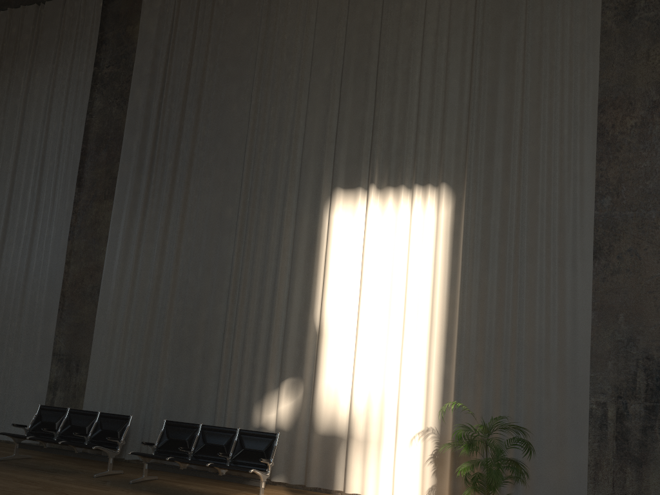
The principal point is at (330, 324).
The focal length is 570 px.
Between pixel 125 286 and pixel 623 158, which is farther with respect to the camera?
pixel 125 286

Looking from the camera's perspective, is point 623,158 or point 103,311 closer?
point 623,158

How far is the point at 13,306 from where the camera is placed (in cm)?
1039

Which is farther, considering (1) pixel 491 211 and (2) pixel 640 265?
(1) pixel 491 211

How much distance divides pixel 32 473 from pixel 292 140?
19.8 ft

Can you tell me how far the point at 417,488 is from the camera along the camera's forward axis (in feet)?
24.5

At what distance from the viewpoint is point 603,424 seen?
22.7 feet

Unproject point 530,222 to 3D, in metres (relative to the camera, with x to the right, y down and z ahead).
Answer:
(2.64, -1.33, 7.44)

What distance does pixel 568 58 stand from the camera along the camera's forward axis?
297 inches

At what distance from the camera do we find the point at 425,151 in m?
8.08

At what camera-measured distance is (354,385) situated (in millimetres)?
7845

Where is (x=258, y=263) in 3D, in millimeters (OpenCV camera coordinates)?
(-1112, -941, 8763)

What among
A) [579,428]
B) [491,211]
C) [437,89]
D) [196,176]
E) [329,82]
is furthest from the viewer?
[196,176]

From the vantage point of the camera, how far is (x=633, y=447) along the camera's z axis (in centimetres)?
677

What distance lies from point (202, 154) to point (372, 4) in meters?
3.55

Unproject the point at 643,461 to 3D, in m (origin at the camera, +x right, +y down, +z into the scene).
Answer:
(3.72, 1.63, 6.72)

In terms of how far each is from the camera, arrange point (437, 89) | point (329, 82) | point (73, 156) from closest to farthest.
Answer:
1. point (437, 89)
2. point (329, 82)
3. point (73, 156)

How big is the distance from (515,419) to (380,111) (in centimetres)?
477

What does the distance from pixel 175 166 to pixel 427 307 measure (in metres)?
5.00

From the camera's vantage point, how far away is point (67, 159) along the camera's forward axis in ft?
34.5

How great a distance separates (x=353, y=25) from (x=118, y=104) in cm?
465

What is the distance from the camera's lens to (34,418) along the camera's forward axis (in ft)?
29.0

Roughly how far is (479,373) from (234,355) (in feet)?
11.9
